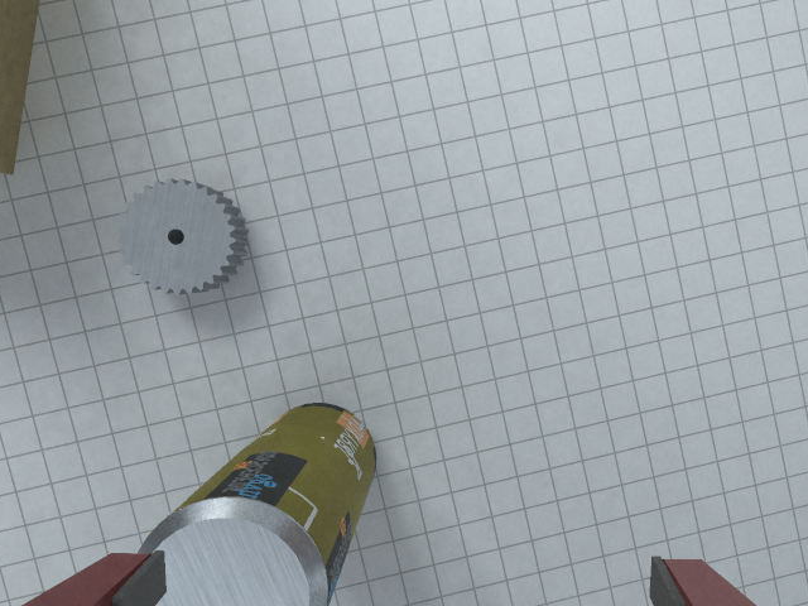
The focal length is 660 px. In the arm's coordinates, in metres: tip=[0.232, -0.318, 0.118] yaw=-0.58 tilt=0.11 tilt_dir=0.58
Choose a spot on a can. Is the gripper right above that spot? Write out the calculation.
Can: pixel (272, 515)
Going straight down, the gripper lands at: (433, 377)
Gap right in the picture ≈ -0.040 m
Gap up in the picture ≈ -0.015 m
Picture right, in the arm's axes = (cos(yaw), sin(yaw)) = (cos(-0.58), sin(-0.58)) = (0.836, -0.548)
Picture up, in the arm's axes = (-sin(yaw), cos(yaw)) = (0.548, 0.836)
Move = gap right * picture right + gap up * picture up = -0.040 * (0.836, -0.548) + (-0.015) * (0.548, 0.836) = (-0.042, 0.009) m
Target = tip + move = (0.232, -0.318) + (-0.042, 0.009) = (0.190, -0.309) m
Distance to move = sqrt((-0.042)^2 + 0.009^2) = 0.043 m
Lined up (within 0.02 m)? 0.043 >= 0.02, so no
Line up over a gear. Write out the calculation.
Gear: pixel (164, 231)
Going straight down, the gripper lands at: (433, 377)
Gap right in the picture ≈ -0.113 m
Gap up in the picture ≈ 0.065 m
Picture right, in the arm's axes = (cos(yaw), sin(yaw)) = (cos(-0.58), sin(-0.58)) = (0.836, -0.548)
Picture up, in the arm's axes = (-sin(yaw), cos(yaw)) = (0.548, 0.836)
Move = gap right * picture right + gap up * picture up = -0.113 * (0.836, -0.548) + 0.065 * (0.548, 0.836) = (-0.059, 0.116) m
Target = tip + move = (0.232, -0.318) + (-0.059, 0.116) = (0.173, -0.202) m
Distance to move = sqrt((-0.059)^2 + 0.116^2) = 0.130 m
Already lined up (within 0.02 m)? 0.130 >= 0.02, so no
